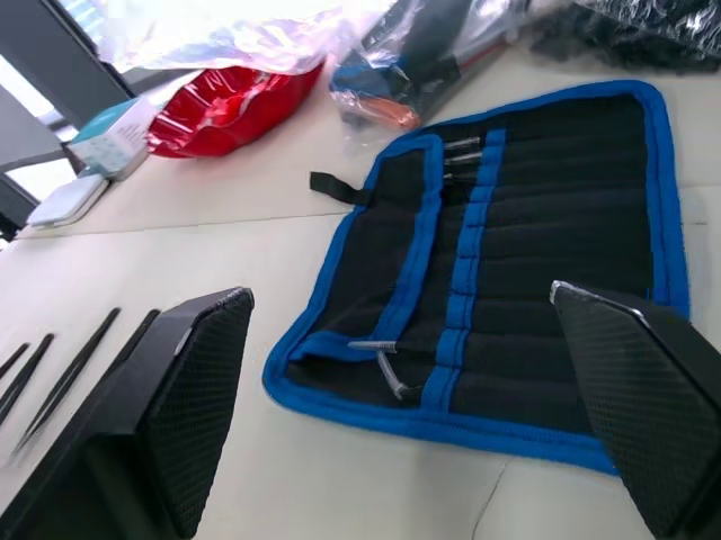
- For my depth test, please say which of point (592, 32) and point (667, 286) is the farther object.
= point (592, 32)
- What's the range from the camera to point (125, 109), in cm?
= 57.9
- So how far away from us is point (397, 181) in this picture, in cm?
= 27.1
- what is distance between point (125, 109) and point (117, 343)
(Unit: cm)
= 39.3
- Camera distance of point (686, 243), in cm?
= 16.8
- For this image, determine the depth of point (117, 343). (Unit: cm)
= 32.0
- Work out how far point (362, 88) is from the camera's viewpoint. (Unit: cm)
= 32.0
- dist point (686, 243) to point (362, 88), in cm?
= 23.0
